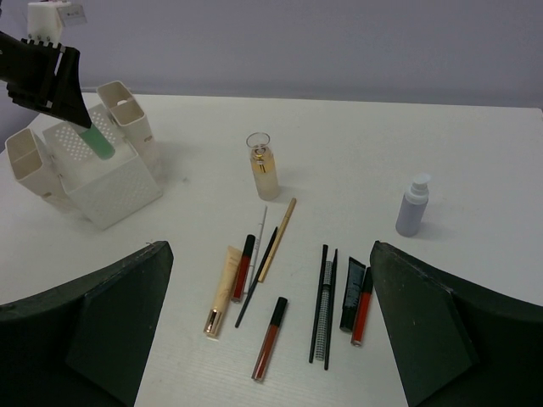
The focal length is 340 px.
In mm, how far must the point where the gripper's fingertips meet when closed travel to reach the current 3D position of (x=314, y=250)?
347

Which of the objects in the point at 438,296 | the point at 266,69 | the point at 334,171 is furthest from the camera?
the point at 266,69

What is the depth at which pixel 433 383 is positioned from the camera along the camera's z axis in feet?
0.296

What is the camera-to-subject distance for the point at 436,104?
0.649m

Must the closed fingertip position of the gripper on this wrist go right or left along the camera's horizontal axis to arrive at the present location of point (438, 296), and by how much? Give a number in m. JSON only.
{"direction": "right", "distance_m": 0.045}

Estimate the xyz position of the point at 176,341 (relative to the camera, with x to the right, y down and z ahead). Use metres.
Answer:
(-0.119, 0.180, 0.431)

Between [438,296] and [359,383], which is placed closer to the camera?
[438,296]

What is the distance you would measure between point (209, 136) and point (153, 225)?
226 mm

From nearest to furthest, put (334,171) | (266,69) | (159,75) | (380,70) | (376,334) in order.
(376,334) → (334,171) → (380,70) → (266,69) → (159,75)

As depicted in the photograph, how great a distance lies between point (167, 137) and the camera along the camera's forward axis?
27.41 inches

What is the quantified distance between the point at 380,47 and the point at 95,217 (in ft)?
1.958

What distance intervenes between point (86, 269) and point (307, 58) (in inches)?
22.43

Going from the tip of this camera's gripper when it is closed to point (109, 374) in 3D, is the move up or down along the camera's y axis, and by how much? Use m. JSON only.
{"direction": "down", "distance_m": 0.028}

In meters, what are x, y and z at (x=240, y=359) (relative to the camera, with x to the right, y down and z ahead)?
(-0.034, 0.192, 0.407)

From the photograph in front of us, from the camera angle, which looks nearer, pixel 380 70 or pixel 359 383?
pixel 359 383

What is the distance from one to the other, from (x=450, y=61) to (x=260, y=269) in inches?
20.68

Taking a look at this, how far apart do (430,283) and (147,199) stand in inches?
21.66

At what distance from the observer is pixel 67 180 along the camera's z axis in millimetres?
548

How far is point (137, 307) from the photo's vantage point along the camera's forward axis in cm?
11.4

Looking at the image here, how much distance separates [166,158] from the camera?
65.4 centimetres

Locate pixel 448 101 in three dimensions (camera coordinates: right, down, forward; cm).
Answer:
(37.2, -20.9, 68.4)

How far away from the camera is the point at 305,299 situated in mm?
442

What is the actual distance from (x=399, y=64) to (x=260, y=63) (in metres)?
0.287

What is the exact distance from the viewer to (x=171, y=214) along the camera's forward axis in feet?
1.858

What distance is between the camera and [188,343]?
0.427 metres

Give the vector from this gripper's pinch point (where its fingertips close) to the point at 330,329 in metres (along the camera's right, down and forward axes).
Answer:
(0.077, 0.136, 0.263)

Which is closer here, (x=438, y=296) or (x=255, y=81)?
(x=438, y=296)
